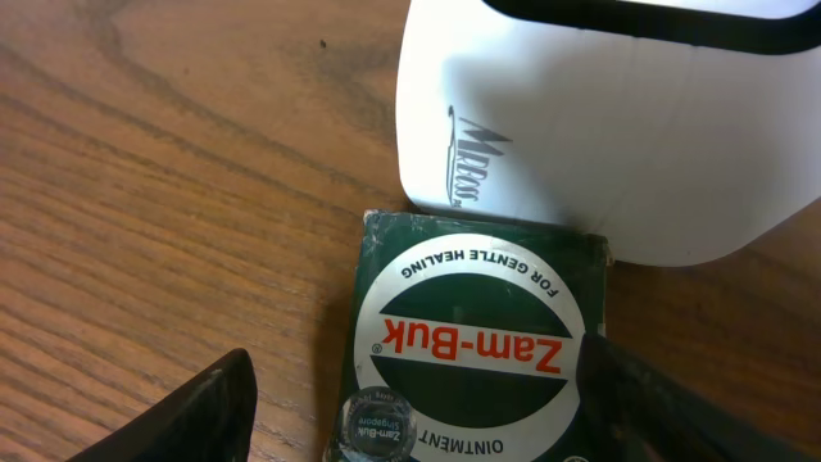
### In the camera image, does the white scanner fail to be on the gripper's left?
yes

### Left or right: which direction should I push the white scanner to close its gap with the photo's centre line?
left

